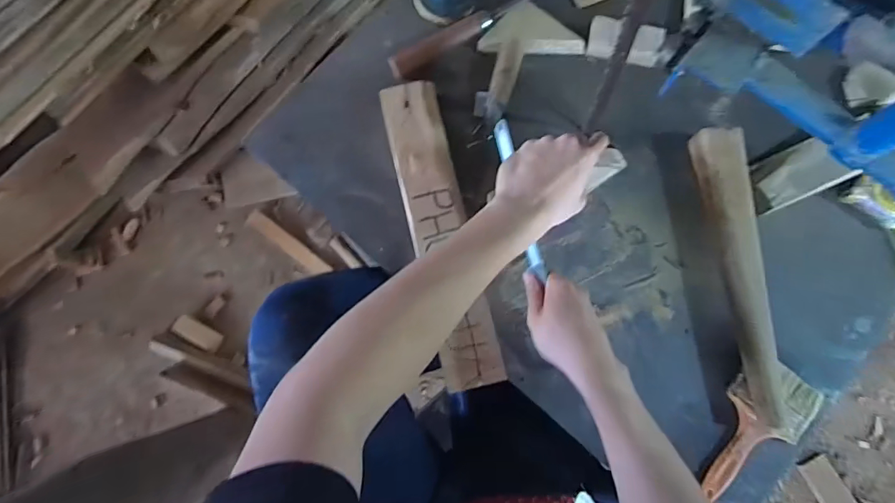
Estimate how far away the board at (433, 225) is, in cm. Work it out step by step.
Edges: (406, 84), (478, 386)
Actual size: about 39.8 cm
Size in pixels = sqrt((478 - 406)^2 + (386 - 84)^2) = 310 px
Focal length: about 470 px
Distance from the camera = focal length * actual size / size in pixels = 470 * 39.8 / 310 = 60.3 cm
